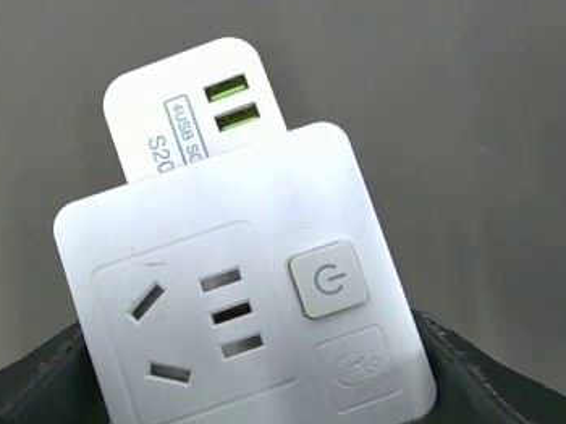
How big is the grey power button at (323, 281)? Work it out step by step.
True span ≈ 1.3 cm
Edge pixels: (296, 290), (361, 269)
Span in pixels = √((361 - 296)² + (290 - 269)²) = 68 px
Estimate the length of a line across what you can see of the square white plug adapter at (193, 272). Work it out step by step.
True span ≈ 5.8 cm
Edge pixels: (78, 312), (372, 211)
Span in pixels = √((372 - 78)² + (312 - 211)²) = 311 px
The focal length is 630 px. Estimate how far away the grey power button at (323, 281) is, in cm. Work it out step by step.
Distance from the camera = focal length × true span / span in pixels = 630 × 1.3 / 68 = 12.0 cm
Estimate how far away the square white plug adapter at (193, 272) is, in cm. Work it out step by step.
Distance from the camera = focal length × true span / span in pixels = 630 × 5.8 / 311 = 11.7 cm
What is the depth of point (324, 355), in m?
0.116
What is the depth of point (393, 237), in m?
0.224
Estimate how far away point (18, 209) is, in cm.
21.0
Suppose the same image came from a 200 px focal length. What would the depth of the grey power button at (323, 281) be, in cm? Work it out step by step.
Distance from the camera = focal length × true span / span in pixels = 200 × 1.3 / 68 = 3.8 cm
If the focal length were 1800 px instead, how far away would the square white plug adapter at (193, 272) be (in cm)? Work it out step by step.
Distance from the camera = focal length × true span / span in pixels = 1800 × 5.8 / 311 = 33.6 cm
